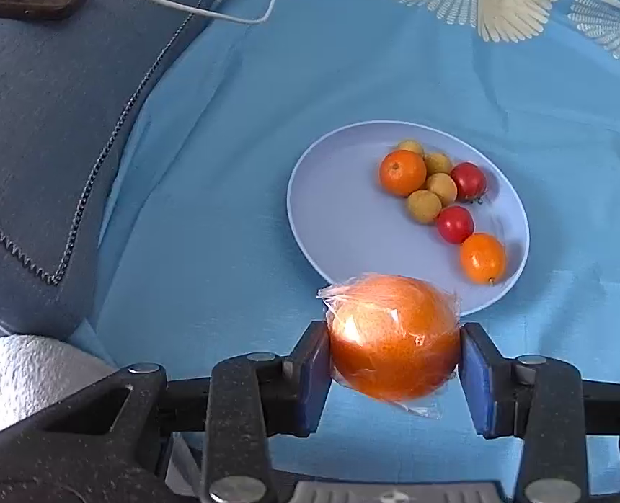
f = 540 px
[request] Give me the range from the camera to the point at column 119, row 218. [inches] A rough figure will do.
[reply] 16in.
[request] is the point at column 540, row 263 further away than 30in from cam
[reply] No.
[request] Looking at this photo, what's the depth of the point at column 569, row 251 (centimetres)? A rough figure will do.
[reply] 42cm.
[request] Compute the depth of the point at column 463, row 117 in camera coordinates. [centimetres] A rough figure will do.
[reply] 51cm.
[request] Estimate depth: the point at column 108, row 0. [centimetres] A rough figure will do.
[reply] 35cm.
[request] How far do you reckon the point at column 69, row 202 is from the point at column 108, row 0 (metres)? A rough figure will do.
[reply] 0.15m.
